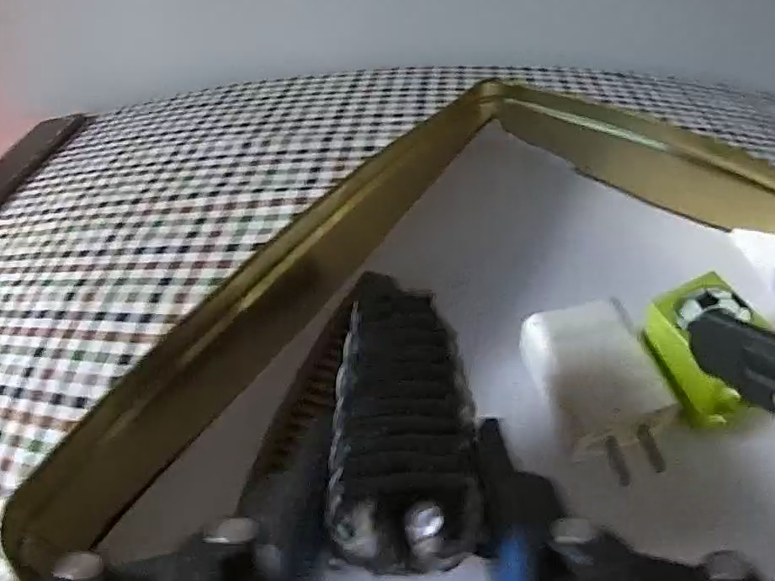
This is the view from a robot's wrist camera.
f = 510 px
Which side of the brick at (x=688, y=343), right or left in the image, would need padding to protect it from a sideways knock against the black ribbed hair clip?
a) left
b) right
a)
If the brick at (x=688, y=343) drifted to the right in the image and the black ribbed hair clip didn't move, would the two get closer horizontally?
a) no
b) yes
a)
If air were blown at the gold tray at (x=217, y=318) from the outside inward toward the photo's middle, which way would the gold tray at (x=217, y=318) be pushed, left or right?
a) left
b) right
b)
